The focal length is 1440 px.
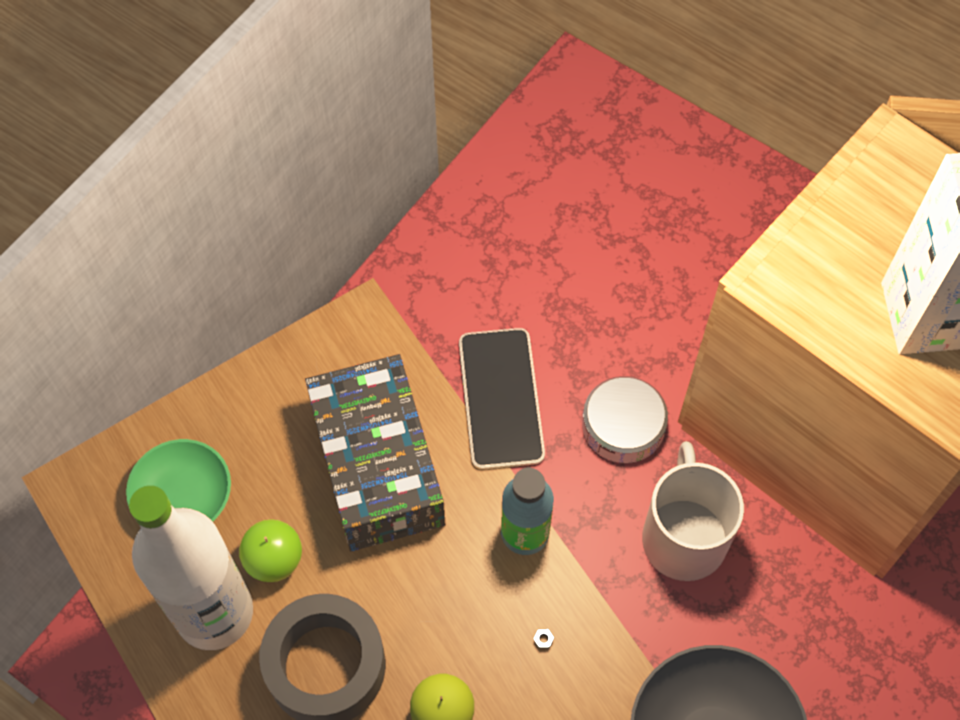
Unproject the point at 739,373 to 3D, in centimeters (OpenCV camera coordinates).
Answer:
(23.4, 1.2, 130.2)

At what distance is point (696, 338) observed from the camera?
5.005 feet

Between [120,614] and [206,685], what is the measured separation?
0.112 meters

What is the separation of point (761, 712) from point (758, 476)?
23.1 centimetres

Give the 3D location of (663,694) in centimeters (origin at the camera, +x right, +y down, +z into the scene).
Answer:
(17.1, 31.1, 134.3)

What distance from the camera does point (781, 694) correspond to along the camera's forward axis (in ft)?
4.360

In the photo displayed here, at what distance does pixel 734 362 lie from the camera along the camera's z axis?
1294mm

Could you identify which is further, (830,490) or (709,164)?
(709,164)

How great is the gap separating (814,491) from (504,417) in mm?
318

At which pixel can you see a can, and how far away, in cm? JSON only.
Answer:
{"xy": [624, 419], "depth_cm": 144.7}

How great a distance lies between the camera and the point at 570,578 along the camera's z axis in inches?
55.47

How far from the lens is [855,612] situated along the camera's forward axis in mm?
1395

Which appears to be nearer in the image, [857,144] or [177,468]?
[857,144]

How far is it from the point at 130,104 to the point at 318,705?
145.0 cm

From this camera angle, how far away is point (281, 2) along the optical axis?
1.550 metres

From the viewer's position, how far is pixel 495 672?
1.369 m

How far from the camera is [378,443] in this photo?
1.397 metres

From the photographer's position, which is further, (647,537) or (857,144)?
(647,537)

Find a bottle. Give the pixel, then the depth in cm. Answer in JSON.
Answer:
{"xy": [189, 571], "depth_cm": 120.0}
